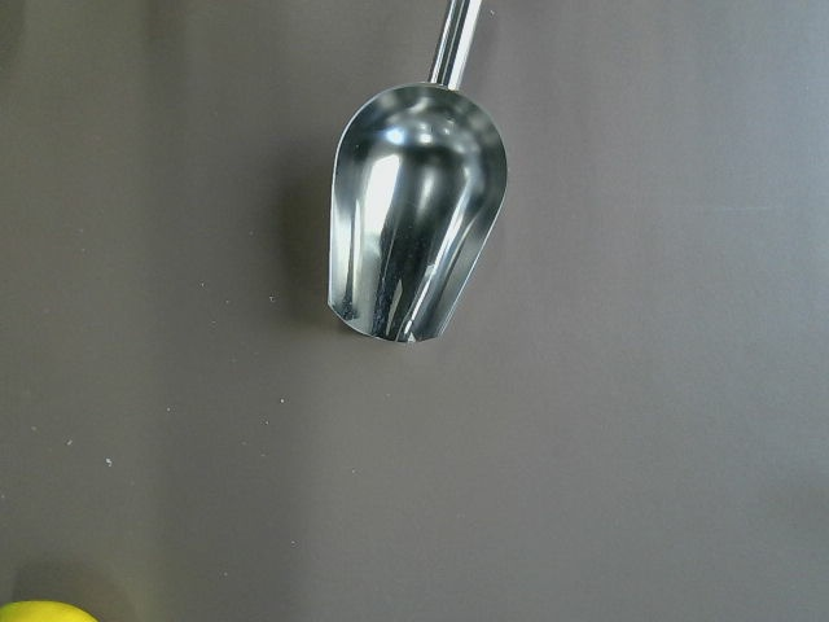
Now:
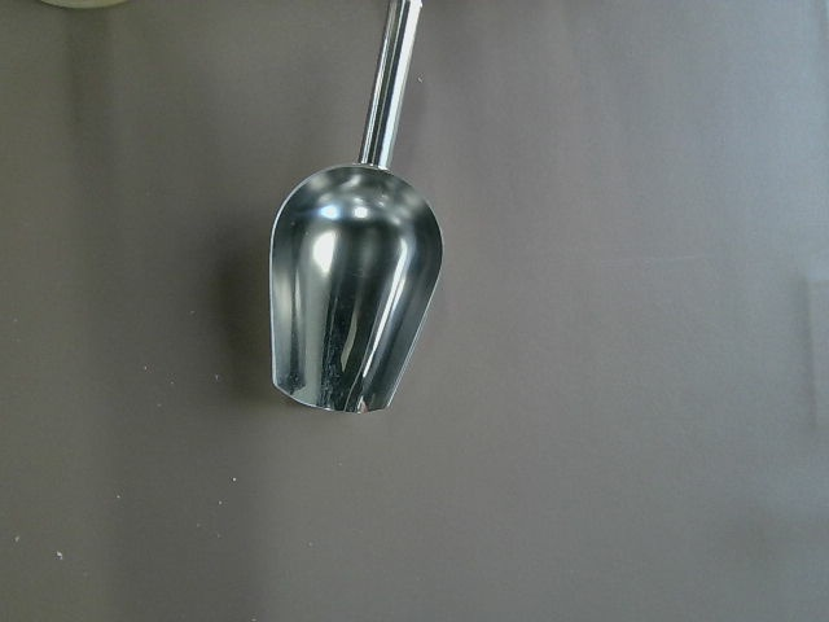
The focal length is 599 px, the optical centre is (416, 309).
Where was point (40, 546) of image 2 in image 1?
[91, 451]
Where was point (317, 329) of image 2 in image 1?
[374, 255]
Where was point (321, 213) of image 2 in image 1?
[386, 136]
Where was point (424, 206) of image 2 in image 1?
[491, 131]
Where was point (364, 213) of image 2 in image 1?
[429, 139]
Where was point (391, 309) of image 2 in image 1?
[450, 239]
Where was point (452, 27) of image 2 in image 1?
out of view
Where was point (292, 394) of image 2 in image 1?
[345, 319]
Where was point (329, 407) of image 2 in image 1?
[380, 336]
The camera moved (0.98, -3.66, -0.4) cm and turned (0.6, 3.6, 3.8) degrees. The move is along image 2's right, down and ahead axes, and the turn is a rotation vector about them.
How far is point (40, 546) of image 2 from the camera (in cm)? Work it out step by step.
Match in image 1: (91, 451)
Lens distortion: small
Without the rotation = (91, 451) rotated by (-0.6, -3.6, -3.8) degrees = (50, 486)
Parallax in y = 486 - 546 = -60 px
Pixels from centre = 486 - 309 = 177 px
Depth = (focal length * move down - pixels from centre * move ahead) / parallax = (599 * (-3.66) - 177 * (-0.4)) / (-60) = (-2192.34 - (-70.8)) / (-60) = -2121.54 / (-60) = 35.4 cm
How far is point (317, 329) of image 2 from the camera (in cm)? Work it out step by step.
Match in image 1: (374, 255)
Lens distortion: small
Without the rotation = (374, 255) rotated by (-0.6, -3.6, -3.8) degrees = (333, 265)
Parallax in y = 265 - 329 = -64 px
Pixels from centre = 265 - 309 = -44 px
Depth = (focal length * move down - pixels from centre * move ahead) / parallax = (599 * (-3.66) - (-44) * (-0.4)) / (-64) = (-2192.34 - 17.6) / (-64) = -2209.94 / (-64) = 34.5 cm
